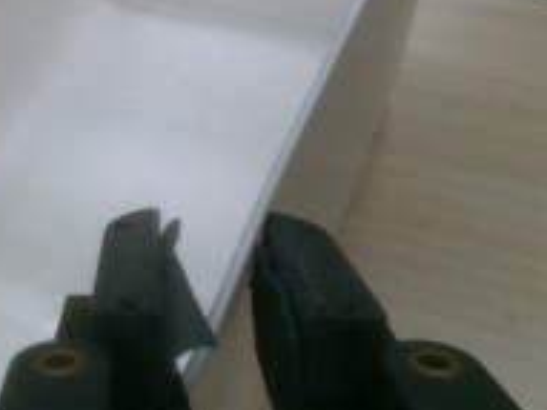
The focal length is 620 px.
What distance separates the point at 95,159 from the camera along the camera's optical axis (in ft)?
0.915

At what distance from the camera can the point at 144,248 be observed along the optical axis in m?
0.090

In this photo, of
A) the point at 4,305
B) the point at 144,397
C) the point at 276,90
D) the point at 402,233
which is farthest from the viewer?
the point at 276,90

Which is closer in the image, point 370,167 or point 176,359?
point 176,359

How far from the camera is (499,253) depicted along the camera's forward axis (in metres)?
0.263

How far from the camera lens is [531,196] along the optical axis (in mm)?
276

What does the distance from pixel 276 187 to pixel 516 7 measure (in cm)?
25.9

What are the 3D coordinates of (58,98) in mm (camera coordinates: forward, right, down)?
(297, -106, -53)

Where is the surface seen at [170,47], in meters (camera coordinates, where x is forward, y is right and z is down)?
(0.312, -0.053, -0.079)

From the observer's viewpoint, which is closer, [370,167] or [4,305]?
[4,305]

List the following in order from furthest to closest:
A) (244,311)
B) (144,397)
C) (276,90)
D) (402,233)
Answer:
(276,90) → (402,233) → (244,311) → (144,397)

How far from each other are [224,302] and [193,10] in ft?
0.843

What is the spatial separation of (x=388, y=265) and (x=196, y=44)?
0.144 m

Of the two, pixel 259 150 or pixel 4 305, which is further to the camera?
pixel 259 150

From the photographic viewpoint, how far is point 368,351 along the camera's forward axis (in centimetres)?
7.7

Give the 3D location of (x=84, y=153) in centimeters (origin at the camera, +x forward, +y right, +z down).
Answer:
(28.0, -8.8, -2.4)

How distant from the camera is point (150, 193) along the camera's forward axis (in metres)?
0.270

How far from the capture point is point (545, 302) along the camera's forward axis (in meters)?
0.253

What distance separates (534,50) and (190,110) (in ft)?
0.526

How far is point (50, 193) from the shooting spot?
27.0 centimetres

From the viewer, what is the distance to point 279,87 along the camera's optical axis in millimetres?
302

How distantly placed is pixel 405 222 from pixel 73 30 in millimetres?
192

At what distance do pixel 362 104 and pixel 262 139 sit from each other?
0.085 meters
